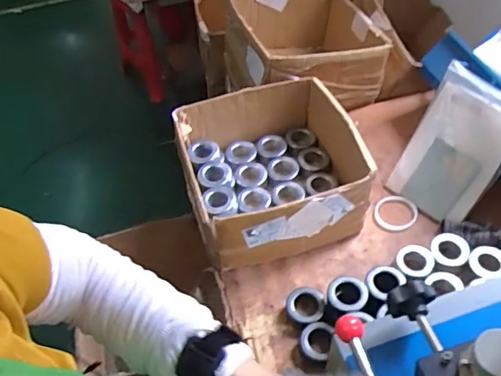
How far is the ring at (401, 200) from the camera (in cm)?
106.5
